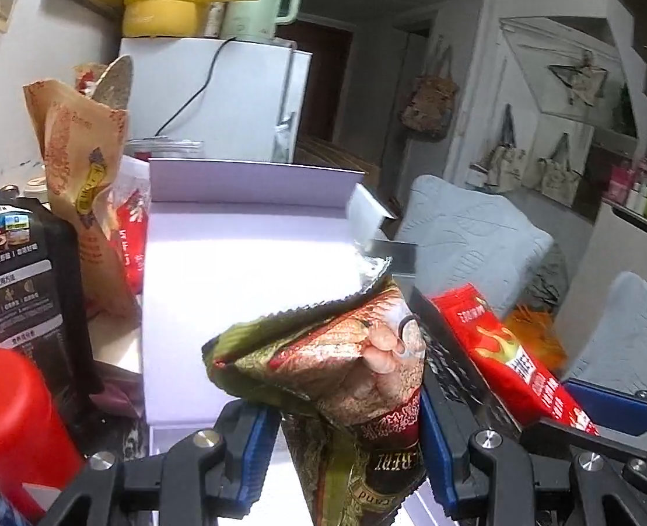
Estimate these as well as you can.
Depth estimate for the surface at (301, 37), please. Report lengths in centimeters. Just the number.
321.2
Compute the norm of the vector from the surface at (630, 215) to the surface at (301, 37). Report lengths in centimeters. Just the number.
336.5
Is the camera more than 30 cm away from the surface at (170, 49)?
Yes.
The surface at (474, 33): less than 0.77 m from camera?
No.
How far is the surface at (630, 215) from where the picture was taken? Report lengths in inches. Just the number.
46.7
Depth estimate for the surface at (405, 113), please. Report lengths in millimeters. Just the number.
2193
